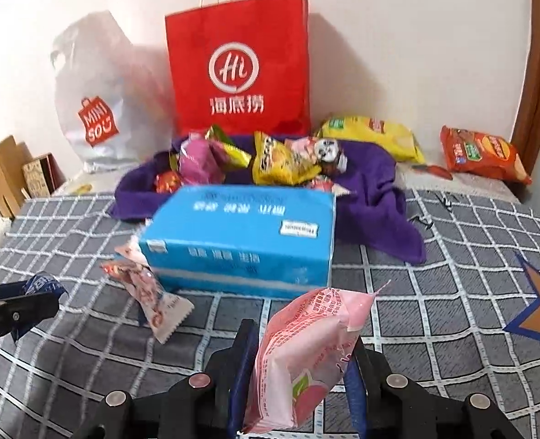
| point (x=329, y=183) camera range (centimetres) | 33 |
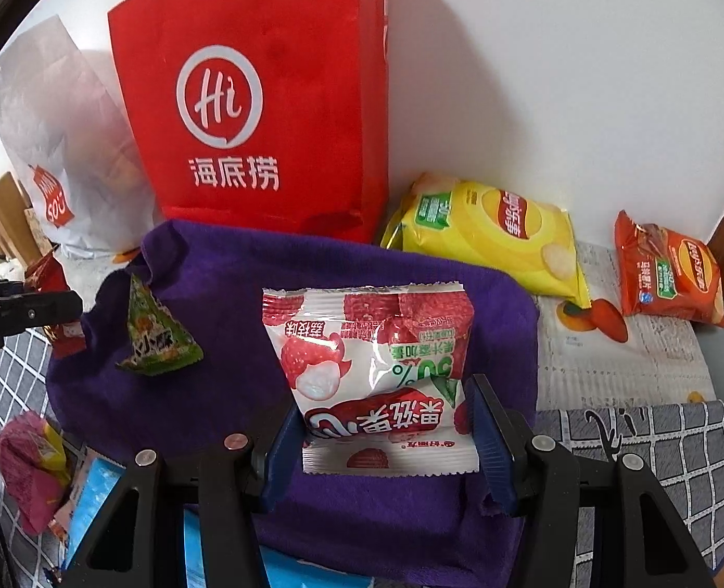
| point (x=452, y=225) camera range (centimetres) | 25 |
